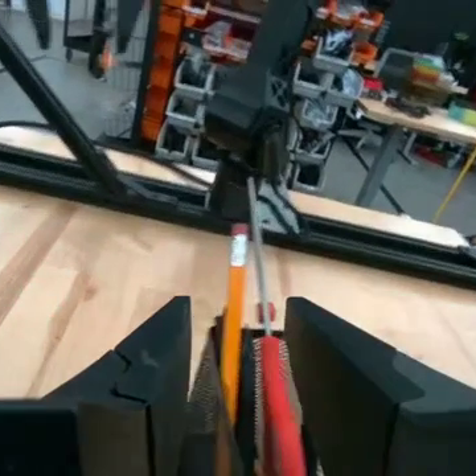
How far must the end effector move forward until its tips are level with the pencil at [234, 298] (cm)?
7.9 cm

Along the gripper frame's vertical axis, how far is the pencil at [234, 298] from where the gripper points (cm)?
down by 3.7 cm

